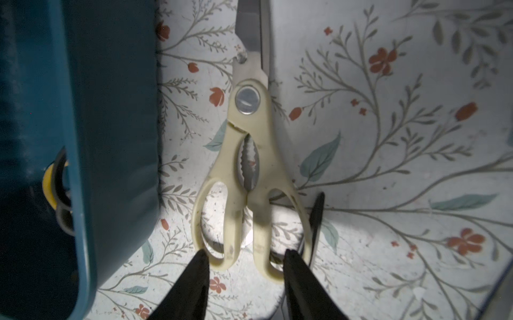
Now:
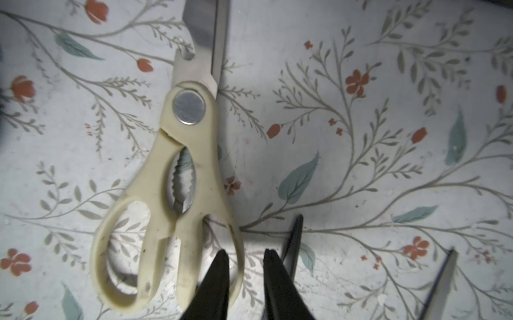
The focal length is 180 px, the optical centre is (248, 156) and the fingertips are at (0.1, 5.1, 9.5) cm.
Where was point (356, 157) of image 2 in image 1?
[383, 137]
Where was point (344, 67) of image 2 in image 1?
[367, 47]
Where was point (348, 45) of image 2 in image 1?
[371, 24]
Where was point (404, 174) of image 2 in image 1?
[445, 156]
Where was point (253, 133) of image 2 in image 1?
[277, 117]
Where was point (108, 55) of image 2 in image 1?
[169, 63]
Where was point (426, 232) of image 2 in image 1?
[480, 225]
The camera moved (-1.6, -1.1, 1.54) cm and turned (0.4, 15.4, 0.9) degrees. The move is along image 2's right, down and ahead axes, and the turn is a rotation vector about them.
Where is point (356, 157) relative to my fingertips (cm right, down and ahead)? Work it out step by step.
Same point in image 1: (383, 137)
Lens distortion: small
Corrected for the turn = (383, 137) rotated by (-0.4, -15.4, -0.9) degrees = (318, 139)
Disparity in x = 318 − 356 = -38 px
Pixels from centre = 318 − 248 = 70 px
Depth = (focal length × move right − pixels from centre × move ahead) / disparity = (180 × (-1.6) − 70 × 1.54) / (-38) = (-288 − 107.8) / (-38) = -395.8 / (-38) = 10.4 cm
Right of the camera = (x − centre x) × depth / focal length = (356 − 248) × 10.4 / 180 = 6.2 cm
Down from the camera = (y − centre y) × depth / focal length = (157 − 156) × 10.4 / 180 = 0.1 cm
Offset = (right, down, depth) − fingertips = (6.2, 0.1, 10.4) − (0.1, 5.1, 9.5) = (6.1, -5.0, 0.9) cm
Between the fingers? no
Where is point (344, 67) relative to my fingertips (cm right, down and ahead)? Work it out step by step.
Same point in image 1: (367, 47)
Lens distortion: small
Corrected for the turn = (367, 47) rotated by (-0.4, -15.4, -0.9) degrees = (305, 61)
Disparity in x = 305 − 344 = -39 px
Pixels from centre = 305 − 248 = 57 px
Depth = (focal length × move right − pixels from centre × move ahead) / disparity = (180 × (-1.6) − 57 × 1.54) / (-39) = (-288 − 87.78) / (-39) = -375.78 / (-39) = 9.6 cm
Right of the camera ≈ 5.2 cm
Down from the camera ≈ -4.5 cm
Offset = (right, down, depth) − fingertips = (5.2, -4.5, 9.6) − (0.1, 5.1, 9.5) = (5.1, -9.6, 0.1) cm
Between the fingers? no
